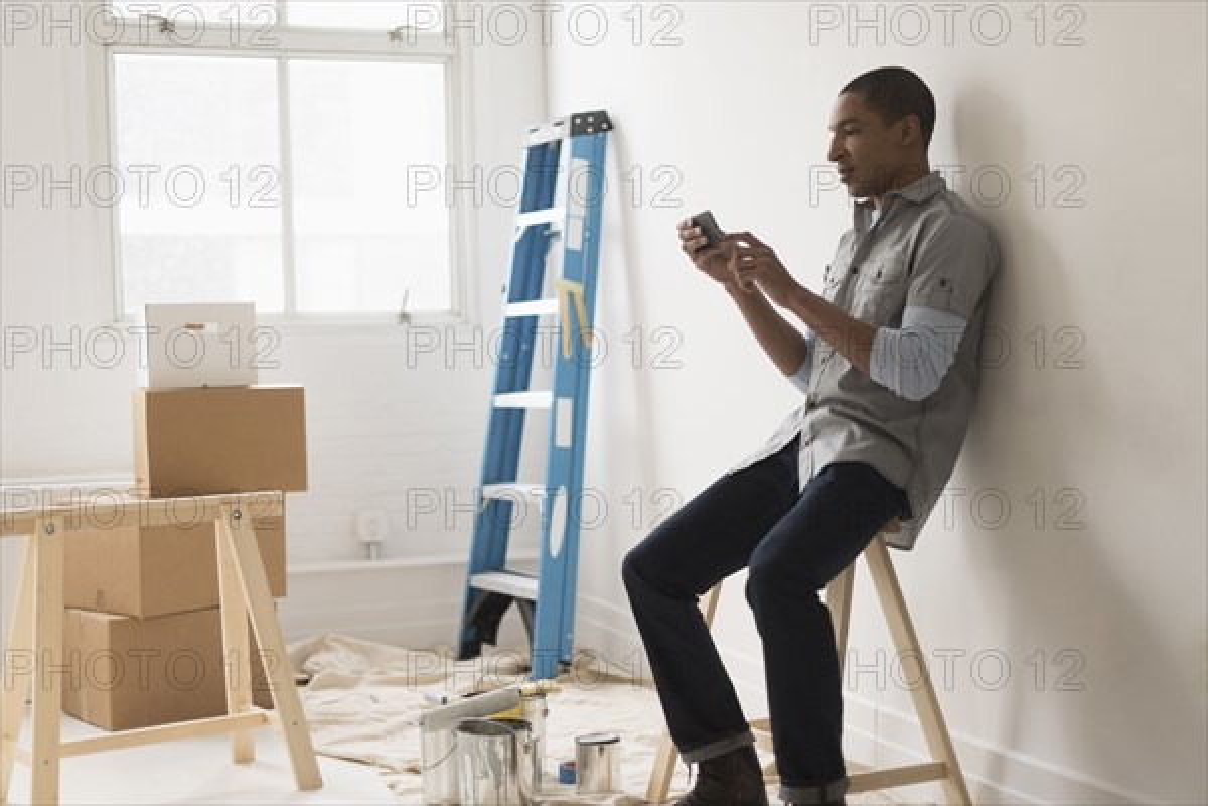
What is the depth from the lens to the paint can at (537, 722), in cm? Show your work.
Edges: (498, 713), (539, 791)
True span across the line of sight ≈ 18.4 cm
Apparent span = √((539 - 498)² + (791 - 713)²) = 88 px
Focal length ≈ 1520 px
Distance from the camera = focal length × true span / apparent span = 1520 × 18.4 / 88 = 317.8 cm
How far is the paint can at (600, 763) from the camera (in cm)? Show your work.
Edges: (597, 733), (597, 794)
True span across the line of sight ≈ 12.6 cm
Apparent span = 794 - 733 = 61 px
Distance from the camera = focal length × true span / apparent span = 1520 × 12.6 / 61 = 314.0 cm
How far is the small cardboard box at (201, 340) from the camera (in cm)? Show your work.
Edges: (145, 346), (258, 346)
True span across the line of sight ≈ 27.1 cm
Apparent span = 258 - 145 = 113 px
Distance from the camera = focal length × true span / apparent span = 1520 × 27.1 / 113 = 364.5 cm
